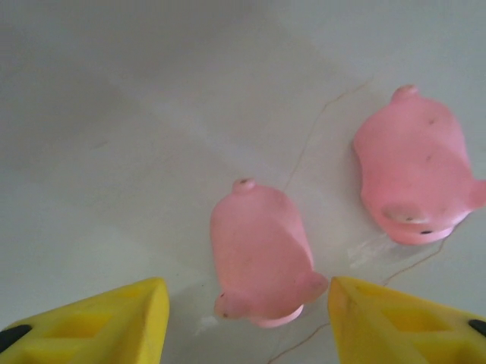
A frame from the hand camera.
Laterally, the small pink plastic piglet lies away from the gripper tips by 0.4 centimeters to the right.
